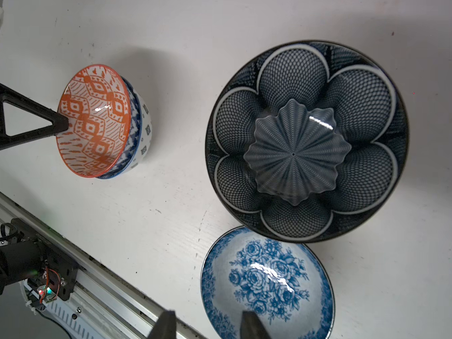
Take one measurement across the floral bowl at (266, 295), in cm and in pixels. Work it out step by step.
True size ≈ 11.7 cm
Edge pixels: (200, 278), (334, 318)
Size in pixels = √((334 − 200)² + (318 − 278)²) = 140 px
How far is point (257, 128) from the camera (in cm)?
18.1
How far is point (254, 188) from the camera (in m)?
0.179
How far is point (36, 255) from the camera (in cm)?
38.6
